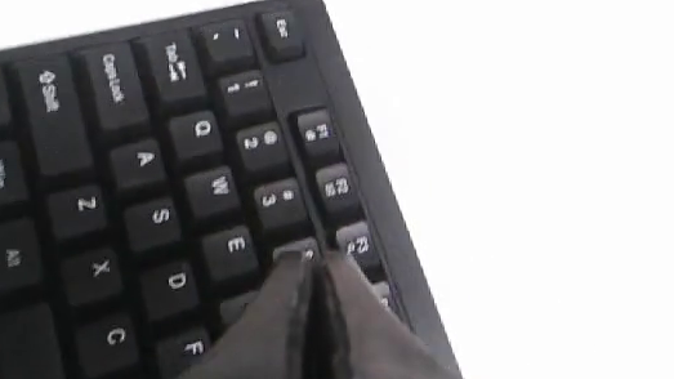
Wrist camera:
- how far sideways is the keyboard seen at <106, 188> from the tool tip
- Left 58 mm.
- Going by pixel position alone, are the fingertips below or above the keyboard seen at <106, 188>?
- Below.
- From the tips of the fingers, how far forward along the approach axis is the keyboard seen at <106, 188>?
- About 69 mm.
